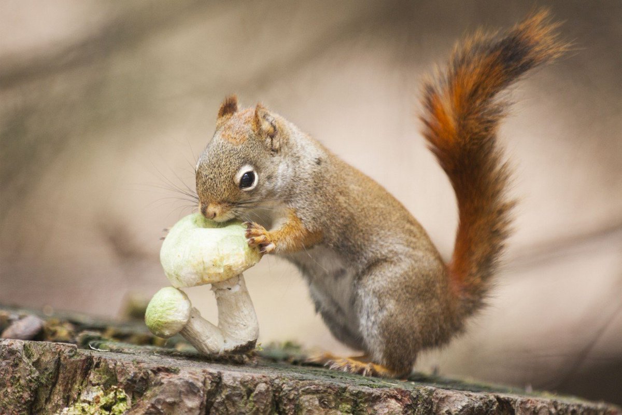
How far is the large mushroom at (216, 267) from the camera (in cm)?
258.9
